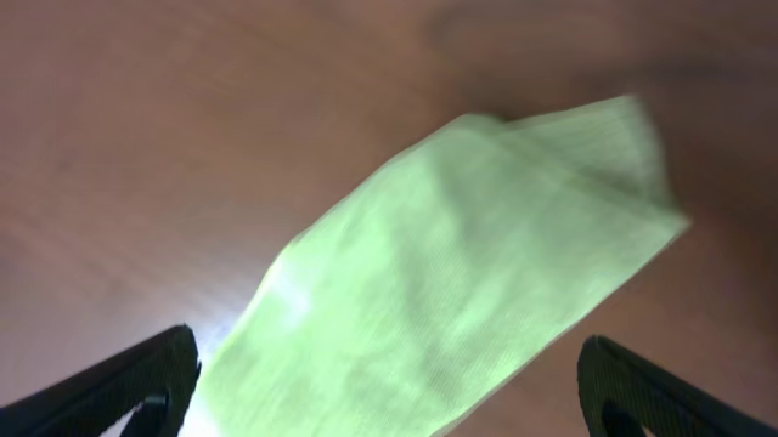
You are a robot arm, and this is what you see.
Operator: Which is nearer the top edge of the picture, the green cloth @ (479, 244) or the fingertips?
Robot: the green cloth @ (479, 244)
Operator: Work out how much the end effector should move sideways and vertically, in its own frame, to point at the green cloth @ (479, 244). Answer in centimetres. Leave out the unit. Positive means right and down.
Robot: [5.7, 4.5]
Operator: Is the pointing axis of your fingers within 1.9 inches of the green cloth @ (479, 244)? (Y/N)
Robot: N
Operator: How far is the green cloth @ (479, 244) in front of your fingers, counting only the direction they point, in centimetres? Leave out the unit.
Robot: 14.1
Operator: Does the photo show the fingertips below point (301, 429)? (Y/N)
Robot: N
